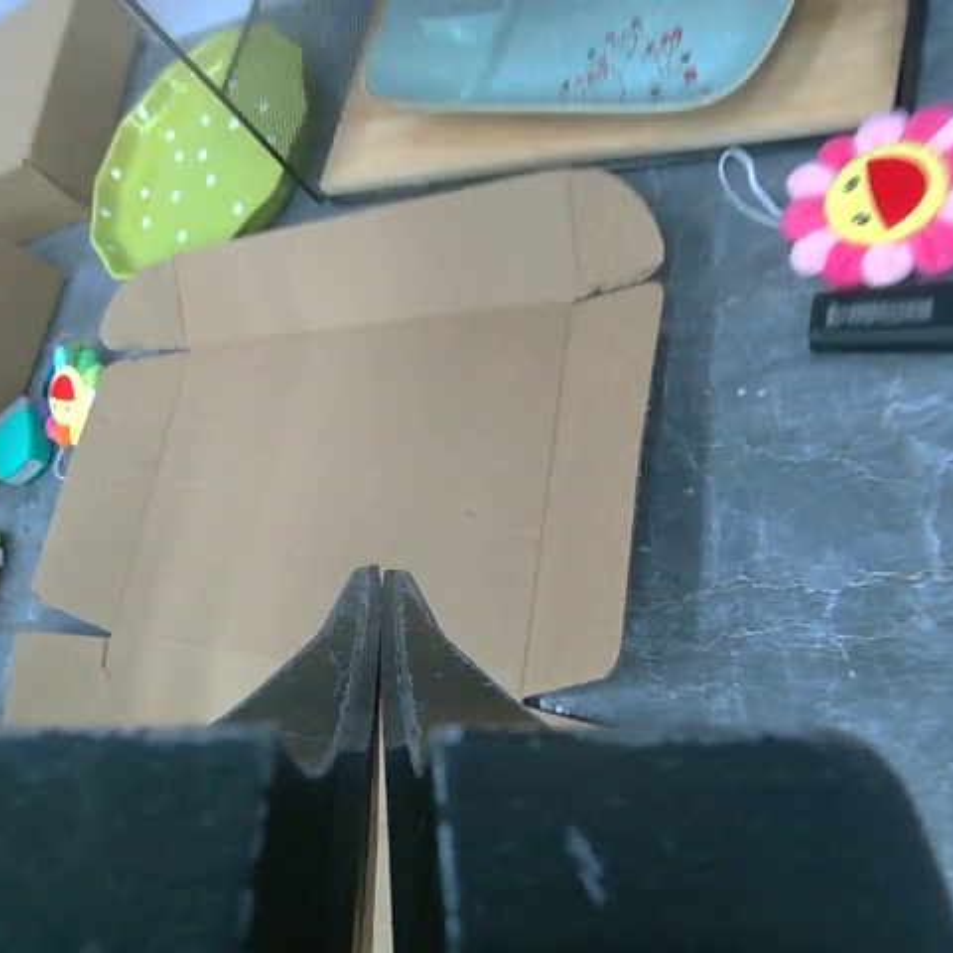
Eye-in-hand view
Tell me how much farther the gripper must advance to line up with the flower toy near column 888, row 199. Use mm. 178 mm
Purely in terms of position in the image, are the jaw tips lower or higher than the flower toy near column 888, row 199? Lower
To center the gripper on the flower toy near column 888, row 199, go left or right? Right
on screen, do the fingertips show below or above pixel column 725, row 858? Above
